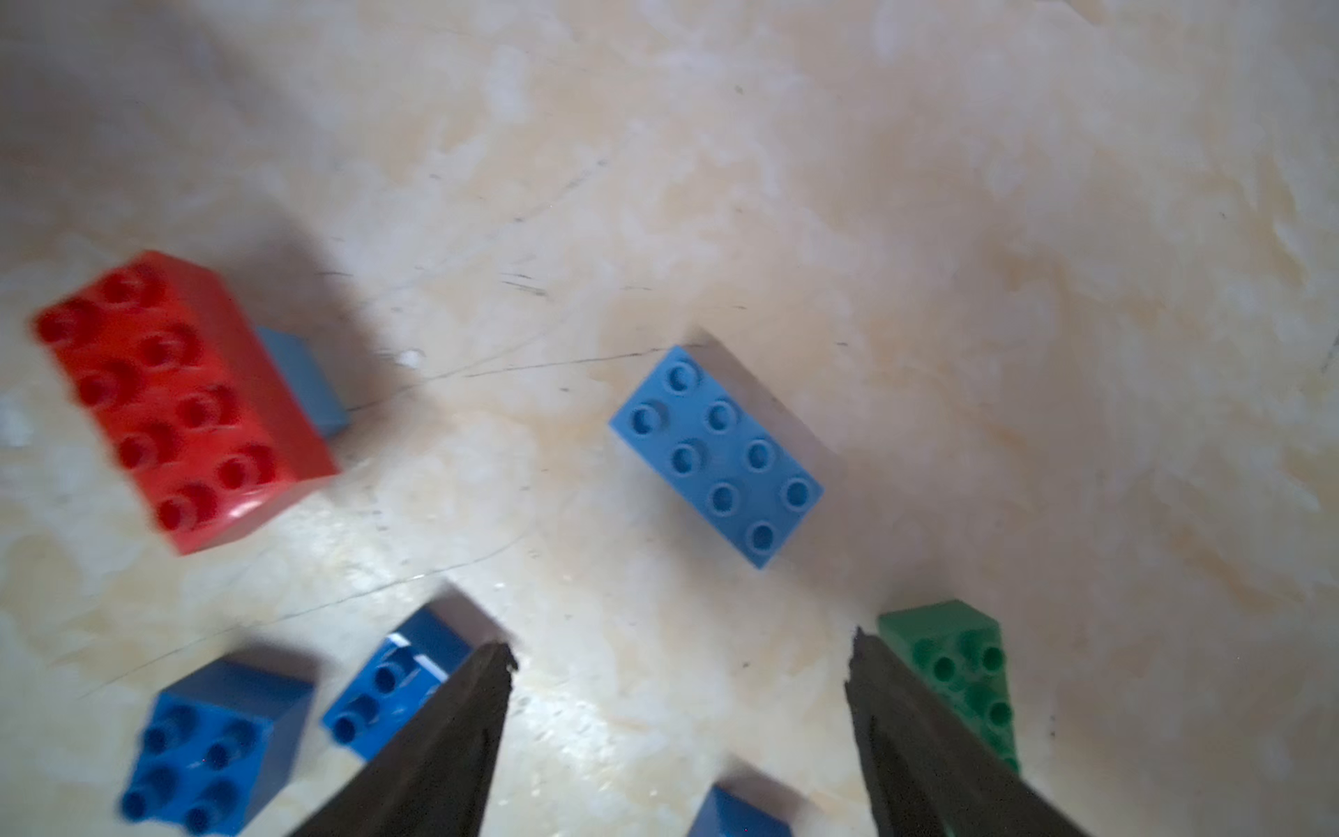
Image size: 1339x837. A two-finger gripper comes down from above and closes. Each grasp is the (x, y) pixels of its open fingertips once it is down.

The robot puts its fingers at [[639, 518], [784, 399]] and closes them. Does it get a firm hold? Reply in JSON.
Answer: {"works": true}

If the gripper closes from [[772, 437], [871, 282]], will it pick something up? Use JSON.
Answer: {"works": false, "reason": "finger_hits_object"}

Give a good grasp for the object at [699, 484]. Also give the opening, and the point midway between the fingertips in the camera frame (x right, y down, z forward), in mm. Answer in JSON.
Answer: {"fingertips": [[656, 520], [763, 391]], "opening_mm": 54, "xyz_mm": [13, 13, 157]}

